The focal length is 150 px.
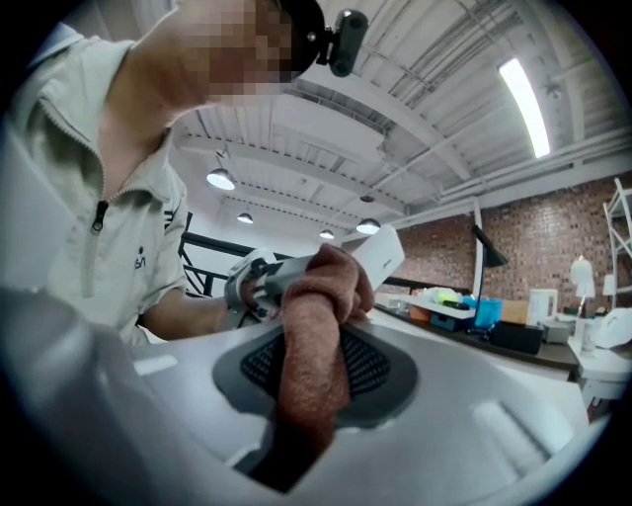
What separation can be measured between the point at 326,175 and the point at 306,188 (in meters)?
1.077

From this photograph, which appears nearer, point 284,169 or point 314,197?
point 284,169

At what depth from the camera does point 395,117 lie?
1.271 meters

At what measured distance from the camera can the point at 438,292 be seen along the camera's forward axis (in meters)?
0.657

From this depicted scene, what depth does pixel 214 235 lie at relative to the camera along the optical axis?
4.673 m

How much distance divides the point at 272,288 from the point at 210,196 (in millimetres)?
5282

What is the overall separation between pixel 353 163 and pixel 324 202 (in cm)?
204.6

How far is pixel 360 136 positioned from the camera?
169.2 centimetres

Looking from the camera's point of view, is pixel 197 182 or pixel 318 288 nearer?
pixel 318 288

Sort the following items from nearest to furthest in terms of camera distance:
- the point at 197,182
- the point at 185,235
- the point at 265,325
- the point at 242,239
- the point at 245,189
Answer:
the point at 265,325
the point at 185,235
the point at 197,182
the point at 245,189
the point at 242,239

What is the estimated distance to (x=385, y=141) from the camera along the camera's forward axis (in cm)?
191.4

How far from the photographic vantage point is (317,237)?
19.329 feet

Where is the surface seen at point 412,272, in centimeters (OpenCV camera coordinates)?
(218.7, 58.9, 307.6)

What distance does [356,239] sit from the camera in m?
5.640

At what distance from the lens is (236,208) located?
16.547 feet

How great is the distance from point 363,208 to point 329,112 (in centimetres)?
321.2

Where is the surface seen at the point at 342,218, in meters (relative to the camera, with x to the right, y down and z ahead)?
(0.885, -0.999, 5.237)

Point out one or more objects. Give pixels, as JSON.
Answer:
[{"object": "rolled reddish-brown terry cloth", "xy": [314, 337]}]
